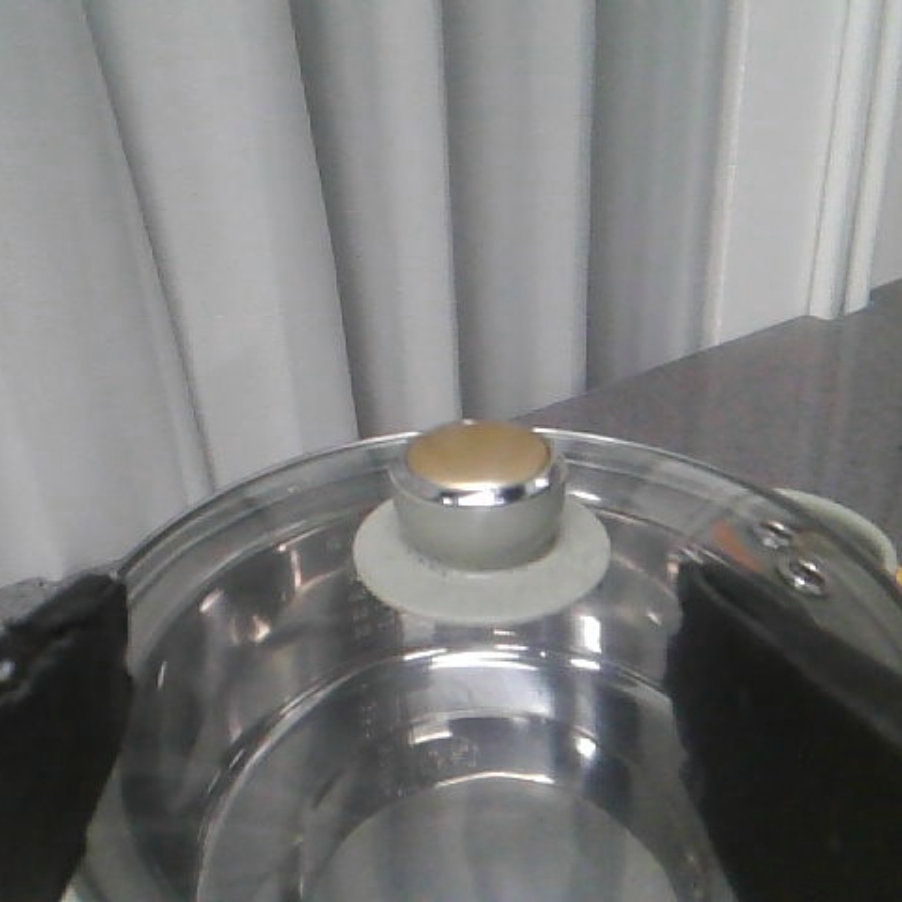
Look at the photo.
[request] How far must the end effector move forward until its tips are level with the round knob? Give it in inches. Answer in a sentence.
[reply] That'd be 4.0 in.
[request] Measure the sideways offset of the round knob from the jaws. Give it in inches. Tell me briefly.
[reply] Should be 0.9 in right.
